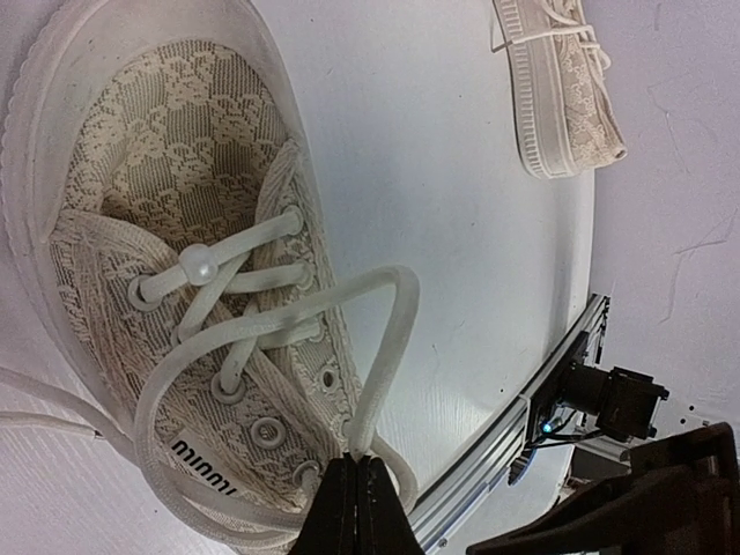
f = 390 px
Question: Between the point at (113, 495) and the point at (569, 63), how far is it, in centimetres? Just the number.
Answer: 38.6

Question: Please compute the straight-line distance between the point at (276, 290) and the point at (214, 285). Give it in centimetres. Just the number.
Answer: 1.9

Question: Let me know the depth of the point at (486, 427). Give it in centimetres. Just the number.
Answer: 36.8

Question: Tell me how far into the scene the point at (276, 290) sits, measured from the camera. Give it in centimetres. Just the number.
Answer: 10.5

